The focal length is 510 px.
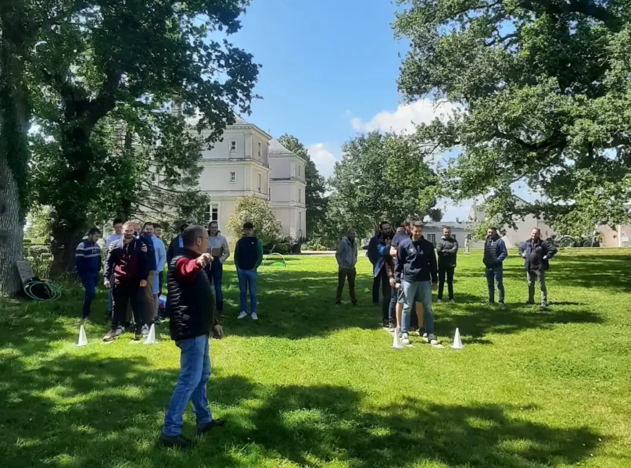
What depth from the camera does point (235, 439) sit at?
456 centimetres

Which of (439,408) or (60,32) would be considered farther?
(60,32)

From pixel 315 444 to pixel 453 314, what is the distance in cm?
728

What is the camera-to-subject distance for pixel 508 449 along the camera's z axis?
4453 mm

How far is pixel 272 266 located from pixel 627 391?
2122 cm

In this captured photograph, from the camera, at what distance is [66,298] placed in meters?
12.2

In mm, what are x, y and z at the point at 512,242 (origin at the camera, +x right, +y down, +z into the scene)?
(26391, 1074, 67938)

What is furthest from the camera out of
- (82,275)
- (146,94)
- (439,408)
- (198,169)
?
(198,169)

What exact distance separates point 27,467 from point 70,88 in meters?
14.1

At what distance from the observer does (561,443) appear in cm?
460

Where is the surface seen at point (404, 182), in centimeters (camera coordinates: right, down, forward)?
(392, -228, 2233)

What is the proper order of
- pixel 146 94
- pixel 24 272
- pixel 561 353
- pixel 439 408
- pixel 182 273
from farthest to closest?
pixel 146 94
pixel 24 272
pixel 561 353
pixel 439 408
pixel 182 273

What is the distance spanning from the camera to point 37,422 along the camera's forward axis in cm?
497

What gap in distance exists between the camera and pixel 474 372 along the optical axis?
6.80 metres

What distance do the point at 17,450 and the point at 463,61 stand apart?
61.8 ft

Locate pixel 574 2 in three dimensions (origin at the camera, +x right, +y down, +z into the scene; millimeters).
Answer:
(9410, -8414, 18406)

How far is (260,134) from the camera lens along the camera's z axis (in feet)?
169

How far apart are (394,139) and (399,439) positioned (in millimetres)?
18452

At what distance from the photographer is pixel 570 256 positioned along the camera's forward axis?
1449 inches

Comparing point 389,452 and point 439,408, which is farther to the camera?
point 439,408

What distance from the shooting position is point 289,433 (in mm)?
4754

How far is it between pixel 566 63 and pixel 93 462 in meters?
19.5

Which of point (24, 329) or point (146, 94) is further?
point (146, 94)
